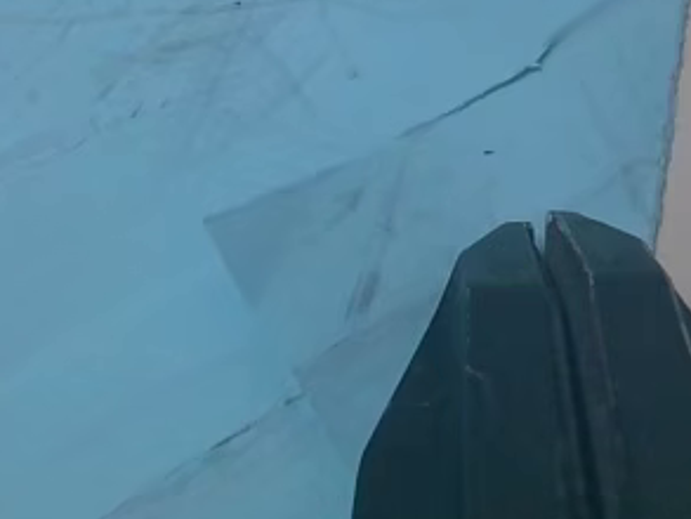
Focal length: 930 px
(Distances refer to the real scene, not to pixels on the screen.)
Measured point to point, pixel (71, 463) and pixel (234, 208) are 3.2 centimeters apart.
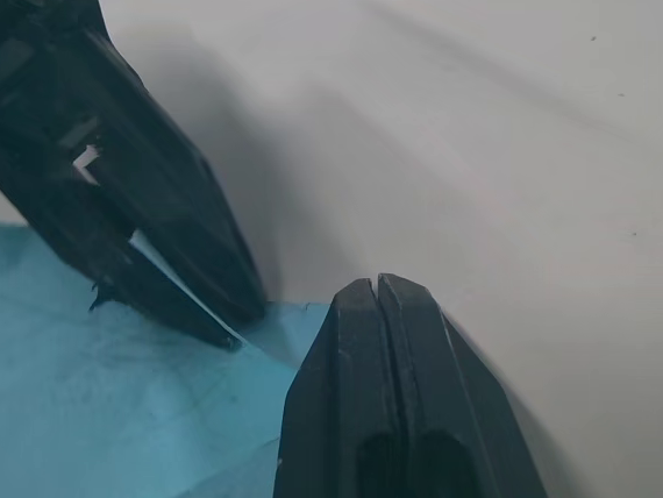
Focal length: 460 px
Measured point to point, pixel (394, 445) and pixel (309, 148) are 10.2 centimeters apart.
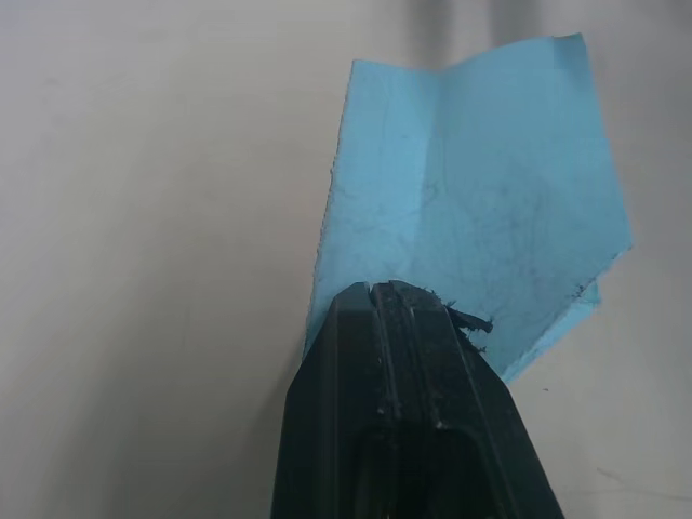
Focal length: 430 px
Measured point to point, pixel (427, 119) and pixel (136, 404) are 10.5 centimeters apart.
